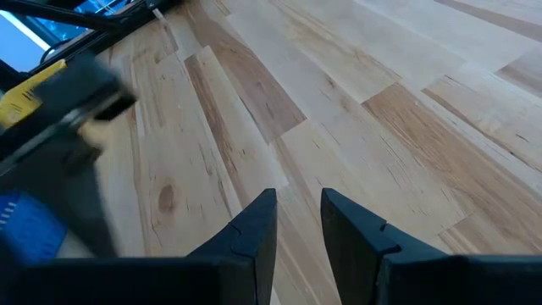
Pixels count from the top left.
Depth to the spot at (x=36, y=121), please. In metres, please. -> 0.130 metres
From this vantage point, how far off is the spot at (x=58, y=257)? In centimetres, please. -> 27.0 centimetres
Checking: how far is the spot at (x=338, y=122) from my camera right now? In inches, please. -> 9.4 inches
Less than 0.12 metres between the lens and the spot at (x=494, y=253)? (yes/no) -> no
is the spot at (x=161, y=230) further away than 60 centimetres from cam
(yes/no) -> no
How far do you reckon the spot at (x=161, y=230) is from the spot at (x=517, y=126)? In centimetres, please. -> 28.3 centimetres
